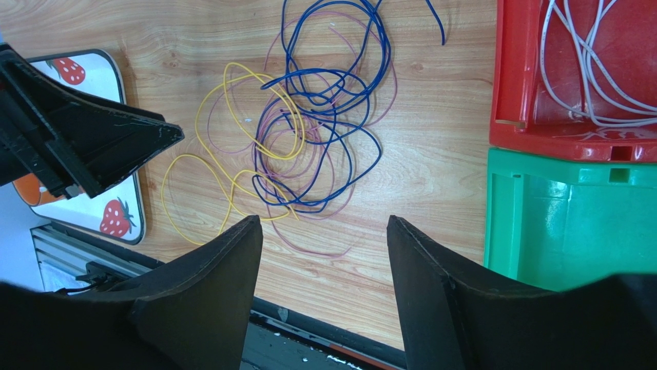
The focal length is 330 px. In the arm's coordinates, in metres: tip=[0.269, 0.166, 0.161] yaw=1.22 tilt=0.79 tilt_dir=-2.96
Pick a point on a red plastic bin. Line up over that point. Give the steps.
Red plastic bin: at (628, 42)
Spot straight below the gripper: (406, 168)
Offset right in the picture ≈ 0.128 m
Offset up in the picture ≈ 0.085 m
Picture right, in the arm's axes = (cos(yaw), sin(yaw)) = (cos(1.22), sin(1.22)) = (0.344, 0.939)
Picture up, in the arm's axes = (-sin(yaw), cos(yaw)) = (-0.939, 0.344)
Move = offset right · picture right + offset up · picture up = 0.128 · (0.344, 0.939) + 0.085 · (-0.939, 0.344) = (-0.036, 0.149) m
Goal = tip + move = (0.269, 0.166) + (-0.036, 0.149) = (0.233, 0.315) m
Length of the move = √((-0.036)² + 0.149²) = 0.153 m
Lined up to begin with (within 0.02 m)? 0.153 ≥ 0.02, so no
